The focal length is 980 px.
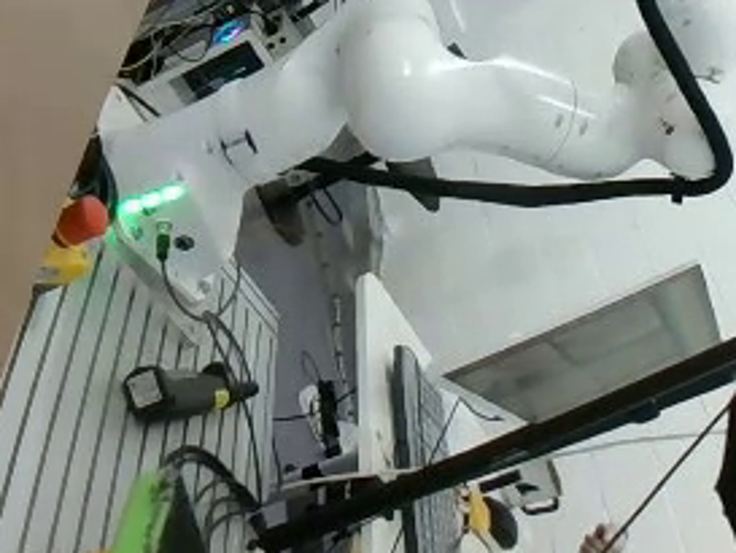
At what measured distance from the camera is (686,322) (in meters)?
1.173

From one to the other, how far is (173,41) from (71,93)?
7.295 feet

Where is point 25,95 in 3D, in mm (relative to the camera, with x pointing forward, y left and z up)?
(721, 267, 136)

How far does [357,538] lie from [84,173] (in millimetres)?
511

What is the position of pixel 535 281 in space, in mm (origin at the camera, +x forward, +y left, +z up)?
(3387, -582, -22)

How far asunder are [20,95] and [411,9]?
17.40 inches

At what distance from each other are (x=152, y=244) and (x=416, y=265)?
282.6 centimetres

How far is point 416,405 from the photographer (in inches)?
53.97

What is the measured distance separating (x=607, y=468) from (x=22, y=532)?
1.939 metres

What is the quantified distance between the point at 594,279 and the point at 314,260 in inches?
45.75

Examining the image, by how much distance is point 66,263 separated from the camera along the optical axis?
2.792 feet

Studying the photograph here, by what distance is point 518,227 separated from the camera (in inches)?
143.11

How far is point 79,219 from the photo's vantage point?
83.5 cm

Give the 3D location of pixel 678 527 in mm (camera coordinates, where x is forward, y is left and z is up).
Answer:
(2262, -747, -623)

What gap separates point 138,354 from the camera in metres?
1.011

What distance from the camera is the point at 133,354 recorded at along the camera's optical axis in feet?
3.297

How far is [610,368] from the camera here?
1.265 metres

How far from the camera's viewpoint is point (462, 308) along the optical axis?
11.516 ft
